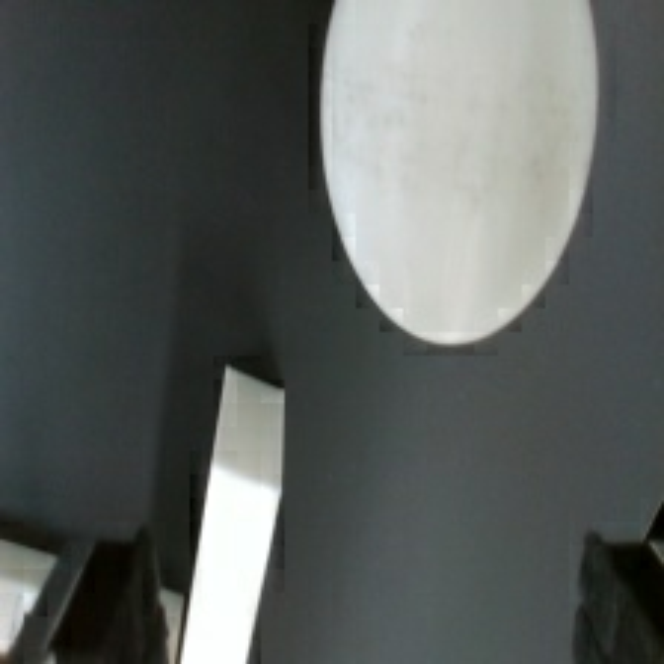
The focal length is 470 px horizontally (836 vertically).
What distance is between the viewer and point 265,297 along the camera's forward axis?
0.501 ft

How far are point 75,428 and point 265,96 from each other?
0.093 metres

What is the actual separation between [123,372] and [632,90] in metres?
0.169

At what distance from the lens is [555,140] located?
0.274ft

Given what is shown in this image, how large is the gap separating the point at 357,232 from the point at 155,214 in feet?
0.247

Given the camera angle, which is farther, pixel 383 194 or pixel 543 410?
pixel 543 410

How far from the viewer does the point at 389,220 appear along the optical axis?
91 mm

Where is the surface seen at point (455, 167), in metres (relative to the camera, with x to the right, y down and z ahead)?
(0.021, -0.016, 0.082)

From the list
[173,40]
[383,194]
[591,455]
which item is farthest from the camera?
[591,455]

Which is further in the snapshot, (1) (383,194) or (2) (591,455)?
(2) (591,455)

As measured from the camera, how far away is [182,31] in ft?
0.423

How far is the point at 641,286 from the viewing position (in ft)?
0.529

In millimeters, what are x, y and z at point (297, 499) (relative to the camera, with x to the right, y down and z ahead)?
(-15, 37, 176)

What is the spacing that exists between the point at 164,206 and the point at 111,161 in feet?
0.052

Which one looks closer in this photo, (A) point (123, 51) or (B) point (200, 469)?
(A) point (123, 51)

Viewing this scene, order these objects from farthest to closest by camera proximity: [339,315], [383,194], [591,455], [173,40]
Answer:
[591,455] → [339,315] → [173,40] → [383,194]

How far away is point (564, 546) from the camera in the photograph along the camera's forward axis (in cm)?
19.2

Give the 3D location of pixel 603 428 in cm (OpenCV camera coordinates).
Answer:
(10.0, 2.2, 17.7)

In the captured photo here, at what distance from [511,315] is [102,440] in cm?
13.6

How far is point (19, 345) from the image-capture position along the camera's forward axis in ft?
0.496

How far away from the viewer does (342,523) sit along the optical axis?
18.1cm

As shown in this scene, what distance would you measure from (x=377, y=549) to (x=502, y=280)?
0.109 m

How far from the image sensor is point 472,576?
193 millimetres
